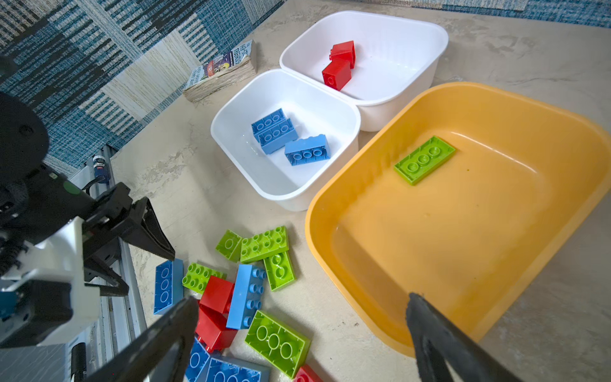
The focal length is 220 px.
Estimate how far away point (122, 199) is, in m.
0.236
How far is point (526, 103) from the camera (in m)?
0.203
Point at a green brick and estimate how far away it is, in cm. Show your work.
Pixel: (436, 152)
Edge pixels: (402, 176), (447, 143)
Size in the image = √((447 - 402)² + (176 - 143)²) = 56 px
Actual size ≈ 6.6 cm
Distance from the camera = focal length · actual size / size in the image = 220 · 6.6 / 56 = 25.9 cm
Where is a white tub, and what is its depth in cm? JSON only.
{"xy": [399, 46], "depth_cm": 34.9}
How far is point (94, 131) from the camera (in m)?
0.609
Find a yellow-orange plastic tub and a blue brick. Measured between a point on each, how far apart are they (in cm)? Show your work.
Yellow-orange plastic tub: pixel (457, 237), depth ≈ 22.5 cm
Blue brick: pixel (249, 289), depth ≈ 25.0 cm
Gap in the image plane ≈ 23.2 cm
Depth gap = 25.0 - 22.5 = 2.5 cm
Distance = √(gap in the image plane² + depth gap²) = √(23.2² + 2.5²) = 23.3 cm
